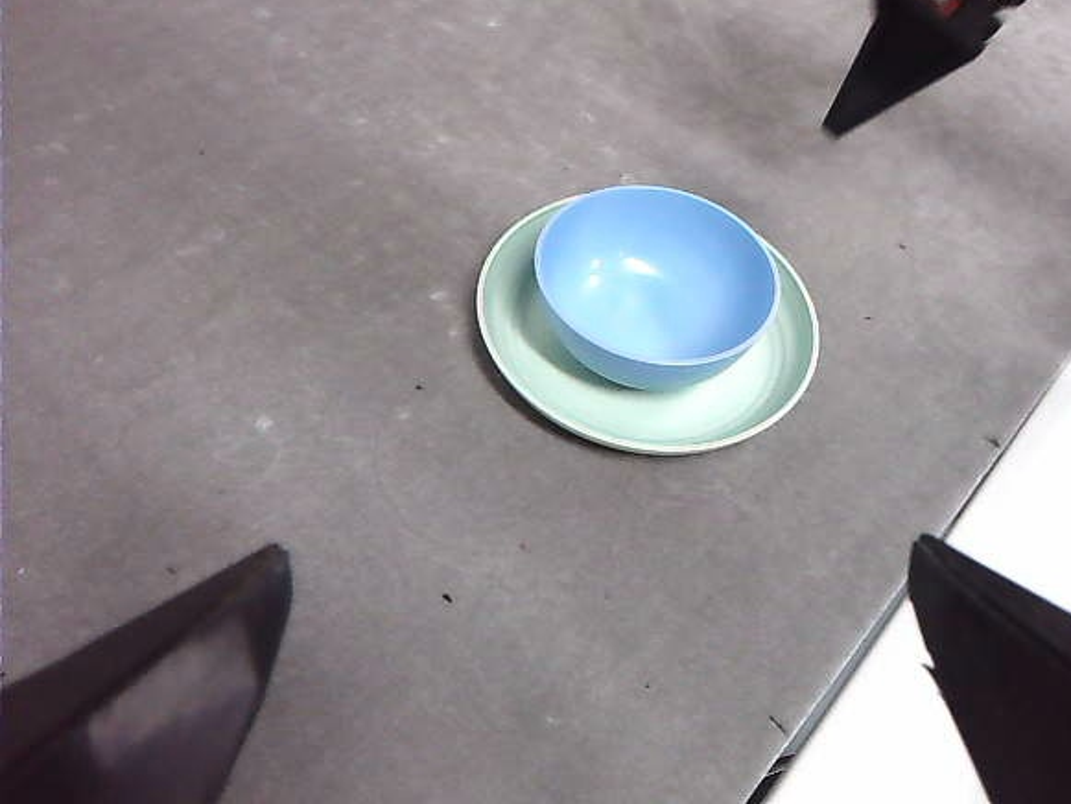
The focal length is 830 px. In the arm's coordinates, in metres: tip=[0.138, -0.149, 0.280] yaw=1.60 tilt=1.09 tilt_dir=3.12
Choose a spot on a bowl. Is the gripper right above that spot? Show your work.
Bowl: at (653, 281)
Spot straight below the gripper: below the picture
Gap right in the picture ≈ 0.051 m
Gap up in the picture ≈ 0.323 m
Picture right, in the arm's axes = (cos(yaw), sin(yaw)) = (cos(1.60), sin(1.60)) = (-0.029, 1.000)
Picture up, in the arm's axes = (-sin(yaw), cos(yaw)) = (-1.000, -0.029)
Move = gap right * picture right + gap up * picture up = 0.051 * (-0.029, 1.000) + 0.323 * (-1.000, -0.029) = (-0.324, 0.042) m
Target = tip + move = (0.138, -0.149) + (-0.324, 0.042) = (-0.186, -0.107) m
Distance to move = sqrt((-0.324)^2 + 0.042^2) = 0.327 m
Lined up (within 0.02 m)? 0.327 >= 0.02, so no
